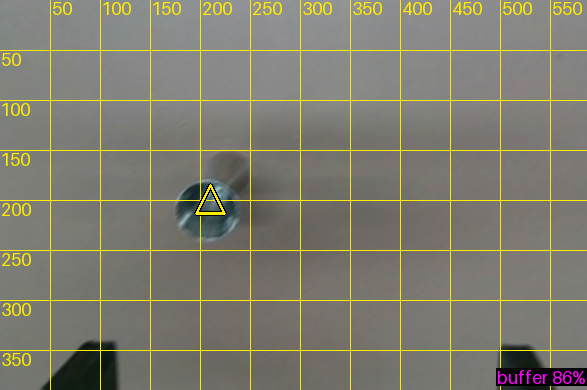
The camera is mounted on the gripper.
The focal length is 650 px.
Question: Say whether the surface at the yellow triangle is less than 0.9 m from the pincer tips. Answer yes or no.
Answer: Yes.

